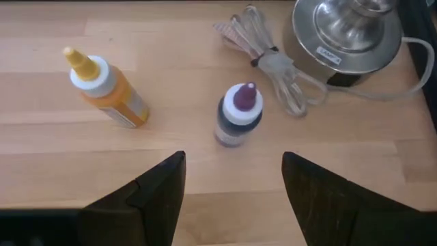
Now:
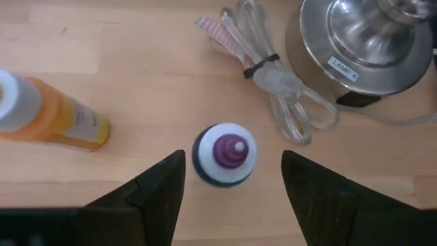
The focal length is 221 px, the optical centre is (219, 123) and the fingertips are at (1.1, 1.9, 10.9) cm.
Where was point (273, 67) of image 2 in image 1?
[273, 55]
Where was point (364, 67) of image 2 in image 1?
[347, 54]
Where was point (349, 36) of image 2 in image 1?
[332, 31]
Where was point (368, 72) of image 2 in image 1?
[349, 57]
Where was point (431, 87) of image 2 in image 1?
[406, 67]
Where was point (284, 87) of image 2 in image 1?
[282, 70]
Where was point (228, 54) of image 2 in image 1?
[238, 49]
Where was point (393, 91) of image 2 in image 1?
[372, 70]
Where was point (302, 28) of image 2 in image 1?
[295, 27]
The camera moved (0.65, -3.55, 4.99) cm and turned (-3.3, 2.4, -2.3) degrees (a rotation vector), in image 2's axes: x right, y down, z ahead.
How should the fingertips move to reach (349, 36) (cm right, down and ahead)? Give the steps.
Same point in image 1: (332, 31)
Lens distortion: small
Corrected for the turn = (332, 31) rotated by (3.3, -2.4, 2.3) degrees = (327, 22)
Parallax in x = 327 − 349 = -22 px
Pixels from centre = 327 − 219 = 108 px
Depth = (focal length × move right − pixels from centre × move ahead) / parallax = (221 × 0.65 − 108 × 4.99) / (-22) = (143.65 − 538.92) / (-22) = -395.27 / (-22) = 18.0 cm
Right of the camera ≈ 10.7 cm
Down from the camera ≈ -7.2 cm
From the fingertips = (right, down, depth) − fingertips = (10.7, -7.2, 18.0) − (1.1, 1.9, 10.9) = (9.6, -9.1, 7.1) cm
Would closing now pinch that exact spot? no
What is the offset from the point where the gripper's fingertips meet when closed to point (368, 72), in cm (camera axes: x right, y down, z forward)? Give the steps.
Same point in image 1: (349, 57)
Lens distortion: small
Corrected for the turn = (349, 57) rotated by (3.3, -2.4, 2.3) degrees = (342, 50)
Parallax in x = 342 − 368 = -26 px
Pixels from centre = 342 − 219 = 123 px
Depth = (focal length × move right − pixels from centre × move ahead) / parallax = (221 × 0.65 − 123 × 4.99) / (-26) = (143.65 − 613.77) / (-26) = -470.12 / (-26) = 18.1 cm
Right of the camera ≈ 12.4 cm
Down from the camera ≈ -4.2 cm
From the fingertips = (right, down, depth) − fingertips = (12.4, -4.2, 18.1) − (1.1, 1.9, 10.9) = (11.3, -6.1, 7.2) cm
Would closing now pinch that exact spot? no
